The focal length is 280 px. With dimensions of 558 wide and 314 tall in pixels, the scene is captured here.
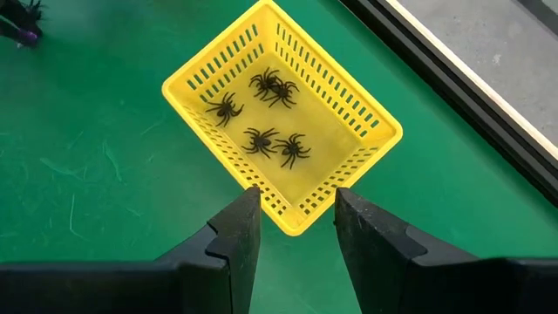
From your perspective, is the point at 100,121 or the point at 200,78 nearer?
the point at 200,78

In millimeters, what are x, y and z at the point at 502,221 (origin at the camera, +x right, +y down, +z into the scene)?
(196, 57, 246)

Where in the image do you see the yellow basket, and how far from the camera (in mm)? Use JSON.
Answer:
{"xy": [373, 122], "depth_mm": 225}

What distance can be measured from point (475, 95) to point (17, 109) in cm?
43.3

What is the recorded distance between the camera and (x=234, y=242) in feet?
0.216

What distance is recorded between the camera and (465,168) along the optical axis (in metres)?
0.254

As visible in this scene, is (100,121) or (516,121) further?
(100,121)

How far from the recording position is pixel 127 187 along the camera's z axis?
0.264 meters

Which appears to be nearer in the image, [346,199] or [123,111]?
[346,199]

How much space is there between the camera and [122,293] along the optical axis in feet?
0.114

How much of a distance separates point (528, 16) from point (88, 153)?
1540mm

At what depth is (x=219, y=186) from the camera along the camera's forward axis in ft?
0.857

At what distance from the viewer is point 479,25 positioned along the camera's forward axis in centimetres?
111.3

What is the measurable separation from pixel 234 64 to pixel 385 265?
221 mm

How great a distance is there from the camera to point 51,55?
0.943ft

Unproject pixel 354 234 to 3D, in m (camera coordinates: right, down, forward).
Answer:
(0.023, 0.024, 0.086)

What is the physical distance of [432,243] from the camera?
65 millimetres

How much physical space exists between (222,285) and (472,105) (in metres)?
0.273
